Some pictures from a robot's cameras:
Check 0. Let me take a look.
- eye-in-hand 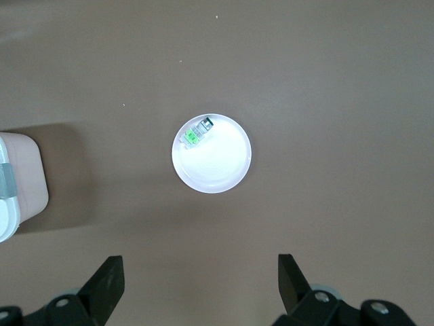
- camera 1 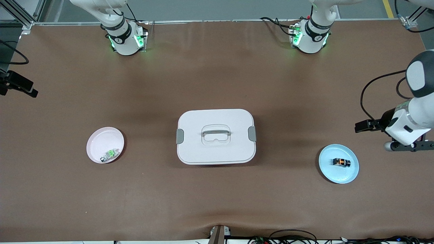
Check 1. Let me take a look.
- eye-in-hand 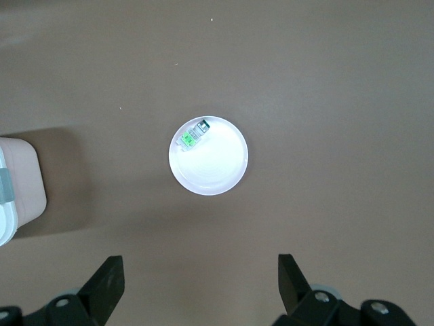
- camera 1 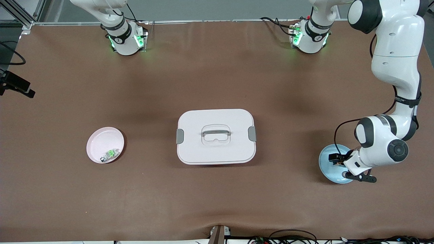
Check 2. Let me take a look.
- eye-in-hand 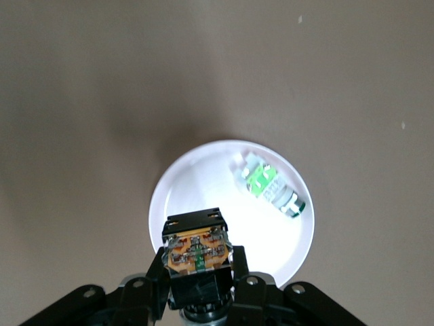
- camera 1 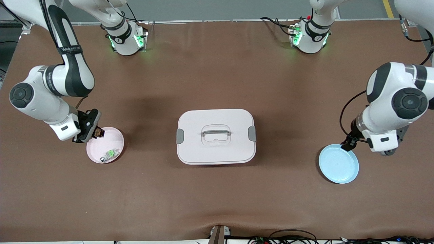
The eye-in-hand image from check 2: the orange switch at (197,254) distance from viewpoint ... 130 mm
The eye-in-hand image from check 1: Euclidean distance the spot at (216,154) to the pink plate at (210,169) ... 39 mm
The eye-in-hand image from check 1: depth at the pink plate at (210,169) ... 628 mm
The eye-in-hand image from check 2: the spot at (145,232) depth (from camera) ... 312 mm
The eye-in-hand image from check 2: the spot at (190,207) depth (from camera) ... 306 mm
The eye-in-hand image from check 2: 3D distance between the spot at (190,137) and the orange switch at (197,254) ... 188 mm
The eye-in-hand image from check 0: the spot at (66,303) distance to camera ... 102 mm
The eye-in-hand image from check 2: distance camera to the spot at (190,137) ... 301 mm
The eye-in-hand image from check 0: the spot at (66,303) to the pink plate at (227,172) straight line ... 532 mm
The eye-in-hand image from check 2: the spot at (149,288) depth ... 113 mm
